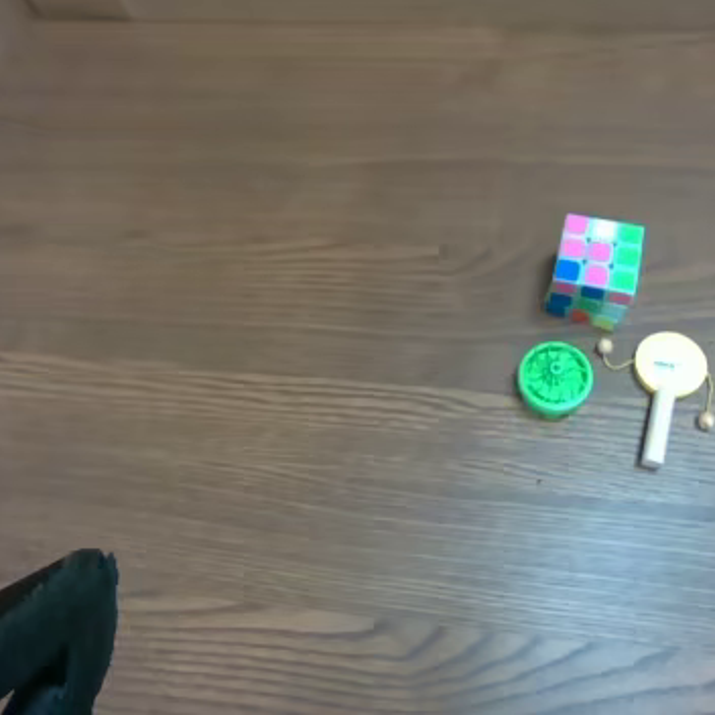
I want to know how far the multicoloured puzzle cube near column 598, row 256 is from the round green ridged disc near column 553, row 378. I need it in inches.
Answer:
3.5 in
